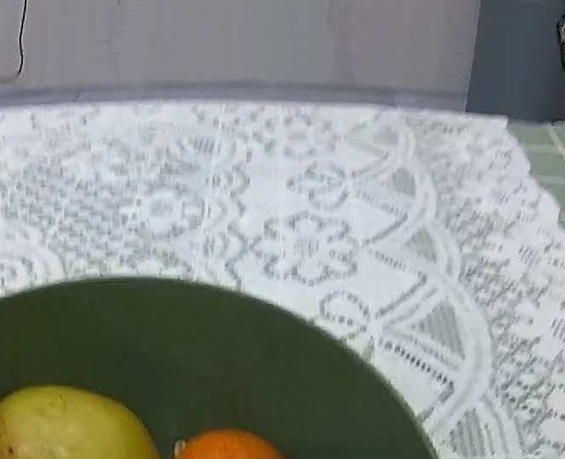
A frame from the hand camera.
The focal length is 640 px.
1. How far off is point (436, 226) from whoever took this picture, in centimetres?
40.4 centimetres
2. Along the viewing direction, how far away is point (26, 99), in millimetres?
1596 millimetres
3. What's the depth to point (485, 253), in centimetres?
38.5 centimetres
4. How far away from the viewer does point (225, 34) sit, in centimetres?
152.7 centimetres
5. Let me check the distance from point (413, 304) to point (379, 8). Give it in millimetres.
1296 millimetres
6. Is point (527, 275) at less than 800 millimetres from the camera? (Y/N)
Y
